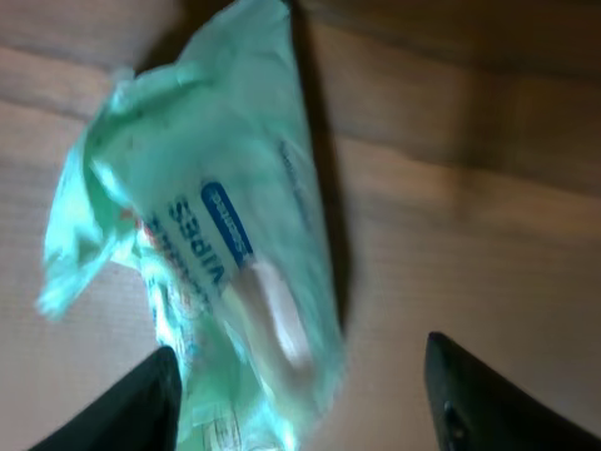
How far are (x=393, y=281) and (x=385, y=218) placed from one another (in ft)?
0.087

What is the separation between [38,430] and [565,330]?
0.235 metres

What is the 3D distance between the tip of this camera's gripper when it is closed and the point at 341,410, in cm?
10.3

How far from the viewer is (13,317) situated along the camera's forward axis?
0.483 feet

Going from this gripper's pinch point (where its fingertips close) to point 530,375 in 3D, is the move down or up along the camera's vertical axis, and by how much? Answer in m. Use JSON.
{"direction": "down", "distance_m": 0.029}

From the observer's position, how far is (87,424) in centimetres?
6.2

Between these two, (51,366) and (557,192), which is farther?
(51,366)

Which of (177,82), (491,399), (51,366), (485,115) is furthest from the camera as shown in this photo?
(51,366)

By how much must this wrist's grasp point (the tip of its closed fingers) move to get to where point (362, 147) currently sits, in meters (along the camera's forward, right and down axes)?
(0.020, 0.020, -0.057)

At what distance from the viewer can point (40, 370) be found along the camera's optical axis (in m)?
0.164

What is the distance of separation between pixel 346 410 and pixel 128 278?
112 millimetres

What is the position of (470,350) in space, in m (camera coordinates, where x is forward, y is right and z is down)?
(0.164, 0.068, 0.050)

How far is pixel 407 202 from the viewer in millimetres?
125

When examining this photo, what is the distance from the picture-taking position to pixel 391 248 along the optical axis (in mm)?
135

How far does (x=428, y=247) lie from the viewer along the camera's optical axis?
0.135 m

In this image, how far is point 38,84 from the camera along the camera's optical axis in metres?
0.103

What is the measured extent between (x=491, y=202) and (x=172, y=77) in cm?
9.8

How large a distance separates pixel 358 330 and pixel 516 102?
0.306 feet

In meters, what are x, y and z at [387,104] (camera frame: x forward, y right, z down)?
(0.109, 0.023, -0.032)

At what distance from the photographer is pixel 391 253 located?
0.136 m

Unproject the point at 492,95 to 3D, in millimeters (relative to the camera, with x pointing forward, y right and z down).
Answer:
(109, 51, -34)

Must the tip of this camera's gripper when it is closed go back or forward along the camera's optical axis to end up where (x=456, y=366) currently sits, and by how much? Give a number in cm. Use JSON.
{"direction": "back", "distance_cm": 1.8}

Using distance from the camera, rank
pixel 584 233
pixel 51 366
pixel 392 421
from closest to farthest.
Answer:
pixel 584 233
pixel 51 366
pixel 392 421

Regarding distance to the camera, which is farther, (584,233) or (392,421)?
(392,421)

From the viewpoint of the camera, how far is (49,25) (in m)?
0.096

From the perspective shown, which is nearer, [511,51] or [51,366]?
[511,51]

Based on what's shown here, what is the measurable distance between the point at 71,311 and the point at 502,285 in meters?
0.156
